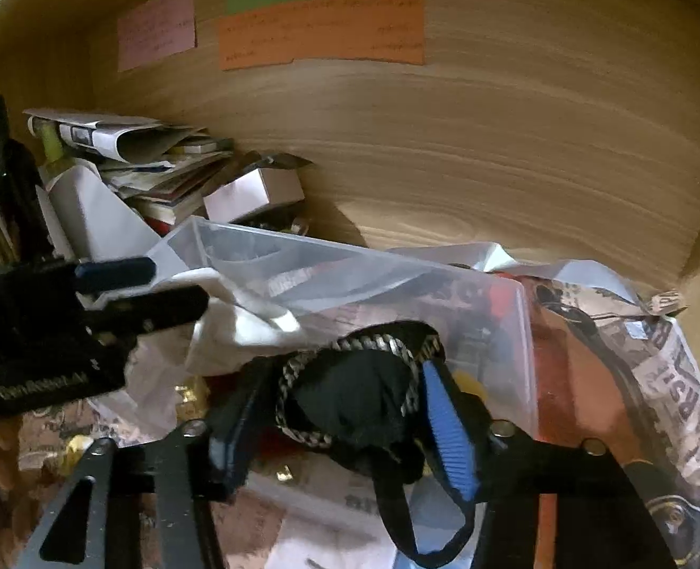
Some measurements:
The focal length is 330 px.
<question>Please identify which of pixel 154,395 and the black strap near 407,528 is nearest the camera.</question>
<answer>the black strap near 407,528</answer>
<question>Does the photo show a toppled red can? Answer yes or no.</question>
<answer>no</answer>
